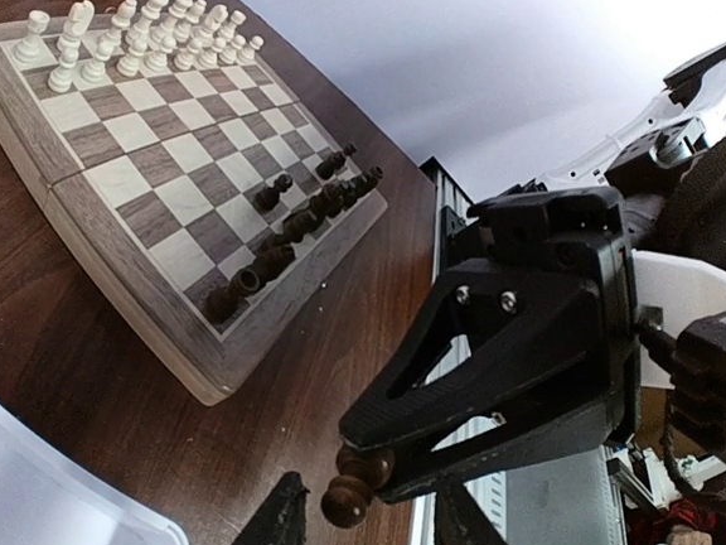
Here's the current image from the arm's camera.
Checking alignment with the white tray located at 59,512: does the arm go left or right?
left

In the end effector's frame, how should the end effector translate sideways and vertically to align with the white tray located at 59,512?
left 12.8 cm, then down 5.5 cm

